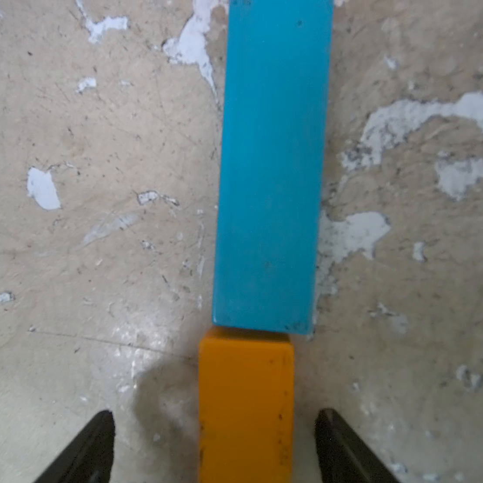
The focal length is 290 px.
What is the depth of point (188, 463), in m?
0.106
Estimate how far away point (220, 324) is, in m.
0.088
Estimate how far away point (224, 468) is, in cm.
8.9
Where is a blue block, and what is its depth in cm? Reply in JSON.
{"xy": [270, 180], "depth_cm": 8.5}
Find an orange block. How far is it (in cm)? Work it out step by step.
Location: (246, 430)
Edges: (199, 424), (293, 424)
Apparent size = 293 - 199 = 94 px
Actual size ≈ 2.8 cm
Depth = focal length * actual size / apparent size = 290 * 2.8 / 94 = 8.6 cm
